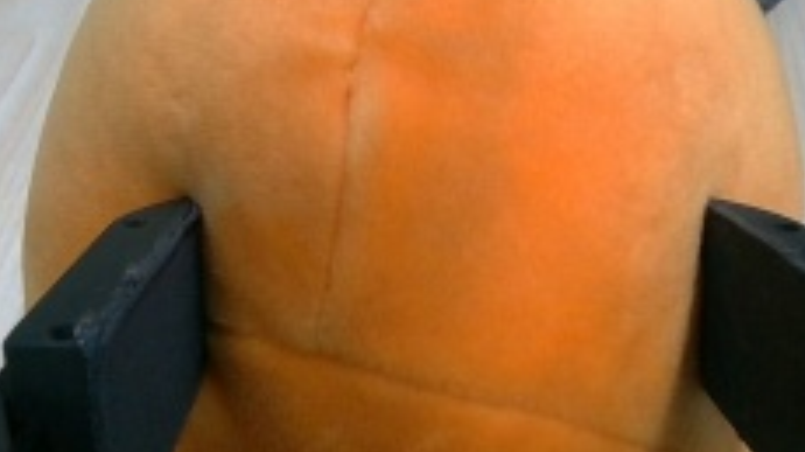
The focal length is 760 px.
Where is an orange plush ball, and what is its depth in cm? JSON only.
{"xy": [411, 183], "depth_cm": 7.8}
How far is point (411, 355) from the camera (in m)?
0.08
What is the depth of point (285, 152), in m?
0.08
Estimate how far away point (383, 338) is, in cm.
8.0
